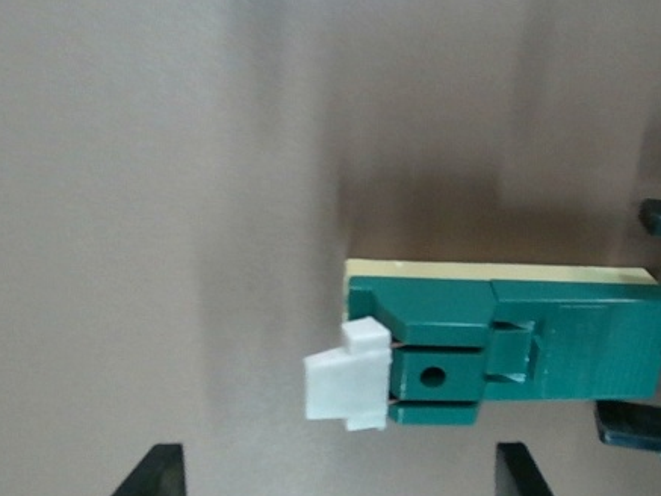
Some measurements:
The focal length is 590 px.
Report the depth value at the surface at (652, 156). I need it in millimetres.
approx. 207 mm

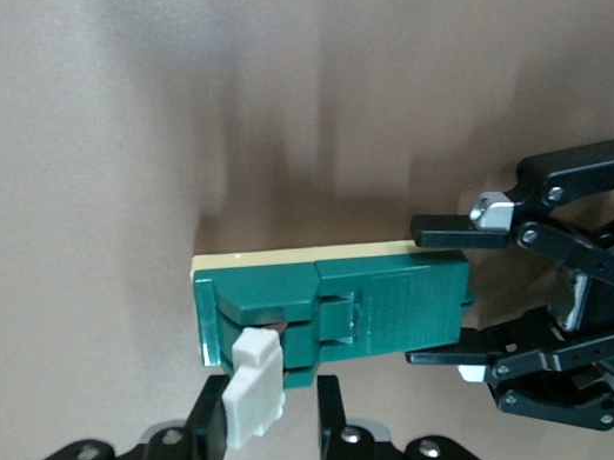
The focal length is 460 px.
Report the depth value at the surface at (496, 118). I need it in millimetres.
approx. 205 mm

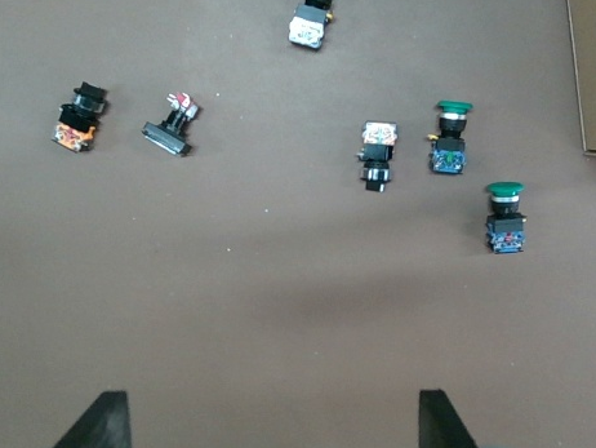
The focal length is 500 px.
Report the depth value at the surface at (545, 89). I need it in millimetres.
approx. 551 mm

